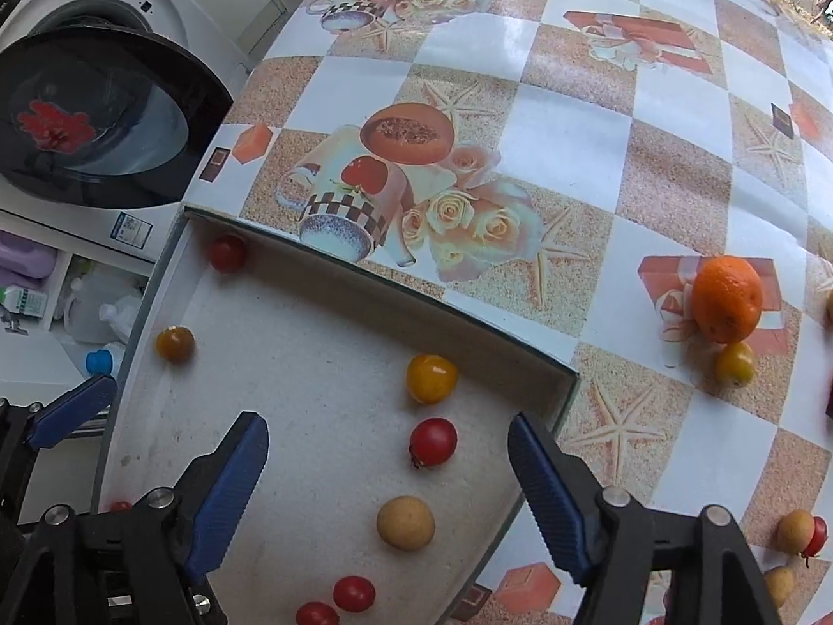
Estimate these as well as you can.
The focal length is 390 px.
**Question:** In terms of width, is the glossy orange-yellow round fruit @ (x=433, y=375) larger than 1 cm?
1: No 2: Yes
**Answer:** 2

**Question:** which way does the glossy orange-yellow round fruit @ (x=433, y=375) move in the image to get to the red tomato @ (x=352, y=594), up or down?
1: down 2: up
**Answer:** 1

